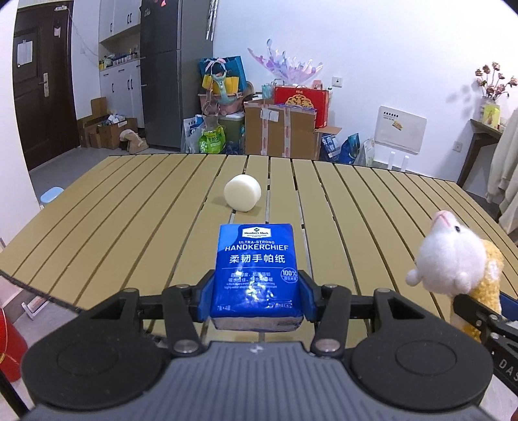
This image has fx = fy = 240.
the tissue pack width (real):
4.9 centimetres.
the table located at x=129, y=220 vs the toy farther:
The table.
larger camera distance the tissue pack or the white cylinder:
The white cylinder.
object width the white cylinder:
6.1 centimetres.
